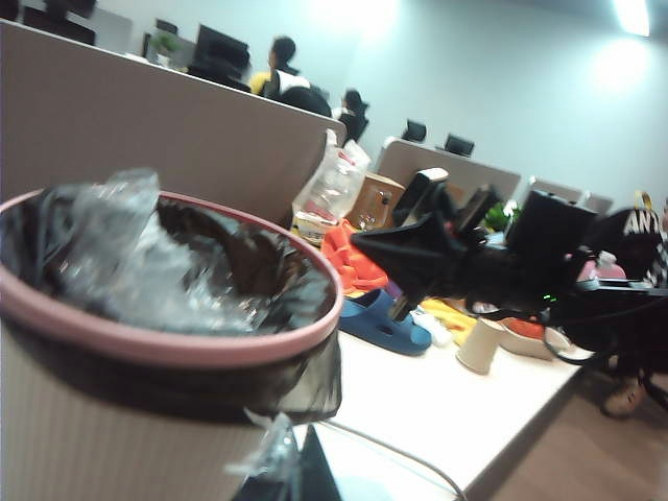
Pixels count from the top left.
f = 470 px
<question>The can: nearer than 400mm to the end effector's fingertips? Write 1 for yes and 0 for no.</question>
<answer>1</answer>
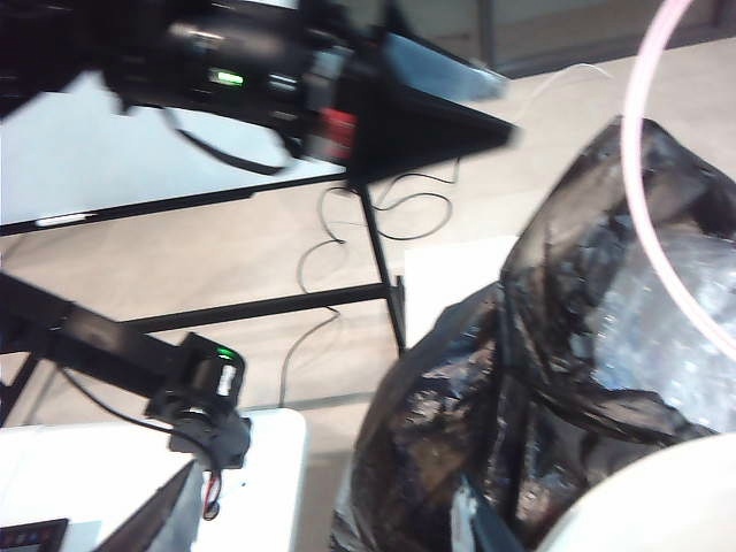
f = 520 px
<question>The bag at pixel (541, 380): nearer than 500mm to the end effector's fingertips? Write 1 for yes and 0 for no.</question>
<answer>1</answer>
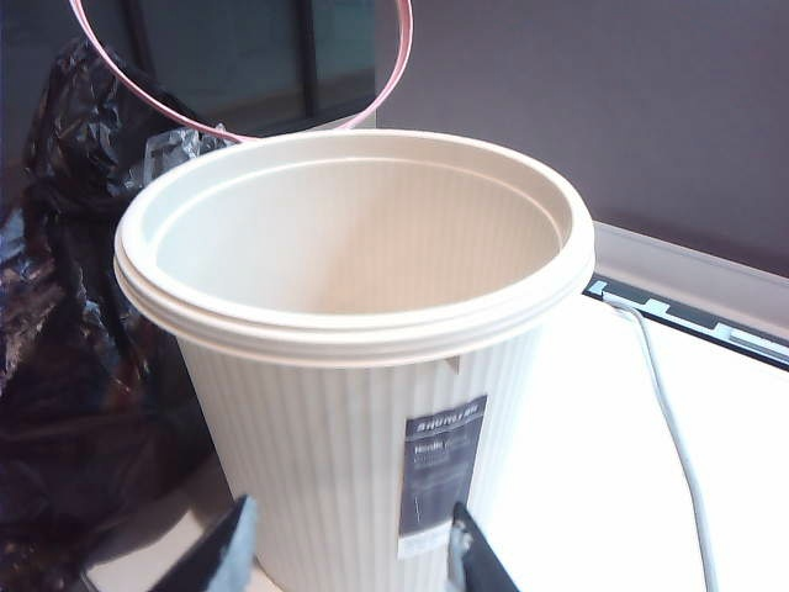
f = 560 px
<question>The cream ribbed trash can at pixel (359, 406): nearer than 400mm to the end effector's fingertips? Write 1 for yes and 0 for no.</question>
<answer>1</answer>
